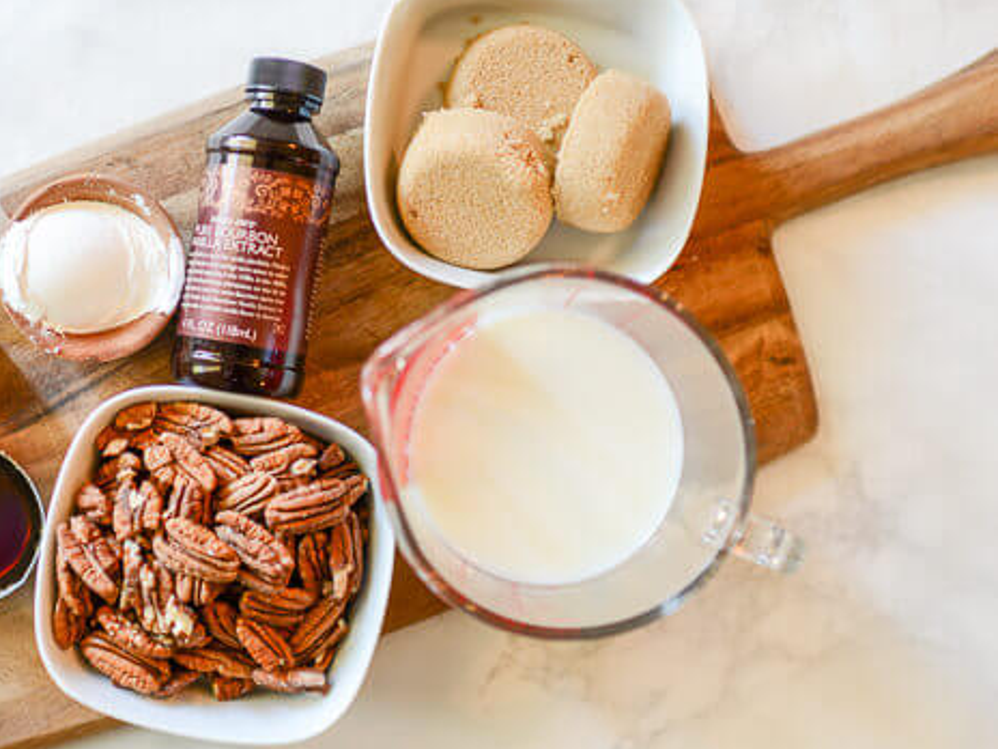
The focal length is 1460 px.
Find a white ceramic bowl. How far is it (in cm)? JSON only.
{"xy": [201, 704], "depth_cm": 54.6}
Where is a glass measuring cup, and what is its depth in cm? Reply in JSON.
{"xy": [689, 511], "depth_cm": 51.8}
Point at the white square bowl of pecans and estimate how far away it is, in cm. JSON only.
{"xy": [216, 567], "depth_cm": 52.3}
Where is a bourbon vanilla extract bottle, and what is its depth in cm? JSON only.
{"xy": [259, 237], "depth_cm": 53.9}
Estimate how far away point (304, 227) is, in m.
0.54
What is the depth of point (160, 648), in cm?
53.2
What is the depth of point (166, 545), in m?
0.53
